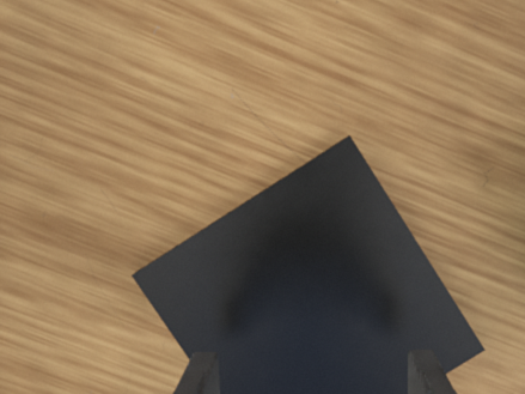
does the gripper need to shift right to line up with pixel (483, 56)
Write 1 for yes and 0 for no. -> 1
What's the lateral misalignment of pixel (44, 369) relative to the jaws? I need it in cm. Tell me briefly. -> 9.1 centimetres to the left, roughly.
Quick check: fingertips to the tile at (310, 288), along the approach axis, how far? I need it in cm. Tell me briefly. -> 1.9 centimetres from the fingertips.
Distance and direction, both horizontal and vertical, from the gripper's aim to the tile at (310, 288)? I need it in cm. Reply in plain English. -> Needs 0.1 centimetres to the left and 1.7 centimetres up to point at the tile at (310, 288).
